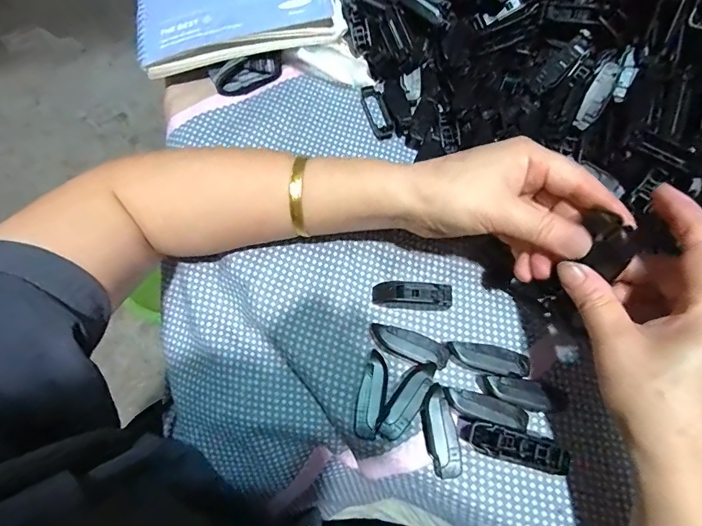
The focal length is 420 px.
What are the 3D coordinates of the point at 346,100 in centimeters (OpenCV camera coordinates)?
(-0.4, -14.7, 37.9)

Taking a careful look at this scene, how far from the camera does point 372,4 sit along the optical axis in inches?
14.21

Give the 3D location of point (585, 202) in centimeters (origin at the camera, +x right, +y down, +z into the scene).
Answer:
(13.1, -3.4, 23.5)

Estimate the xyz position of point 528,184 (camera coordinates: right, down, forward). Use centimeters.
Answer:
(10.3, -4.6, 24.5)

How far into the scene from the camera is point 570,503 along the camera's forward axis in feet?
0.871

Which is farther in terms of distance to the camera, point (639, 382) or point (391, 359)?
point (391, 359)

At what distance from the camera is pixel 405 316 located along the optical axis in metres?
0.308

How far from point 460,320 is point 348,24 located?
10.98 inches

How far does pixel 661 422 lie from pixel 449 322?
0.140 meters

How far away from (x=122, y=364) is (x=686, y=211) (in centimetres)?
124.1

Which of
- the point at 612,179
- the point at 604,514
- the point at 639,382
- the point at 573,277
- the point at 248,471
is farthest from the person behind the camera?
the point at 248,471

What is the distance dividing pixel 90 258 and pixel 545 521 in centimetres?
33.9

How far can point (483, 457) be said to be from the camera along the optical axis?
272 mm

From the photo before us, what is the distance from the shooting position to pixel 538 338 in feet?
0.995

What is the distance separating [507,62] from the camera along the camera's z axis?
333mm

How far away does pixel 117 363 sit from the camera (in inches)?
44.13

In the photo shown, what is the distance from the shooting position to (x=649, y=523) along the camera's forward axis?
0.190 m

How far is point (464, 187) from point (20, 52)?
195.5cm

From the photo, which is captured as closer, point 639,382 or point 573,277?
point 639,382

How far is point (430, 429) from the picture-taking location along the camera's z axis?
266mm

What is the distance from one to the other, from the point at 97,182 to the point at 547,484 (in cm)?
35.4

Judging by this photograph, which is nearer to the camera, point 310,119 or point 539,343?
point 539,343

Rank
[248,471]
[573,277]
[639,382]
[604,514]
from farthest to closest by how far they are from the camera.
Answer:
[248,471]
[604,514]
[573,277]
[639,382]
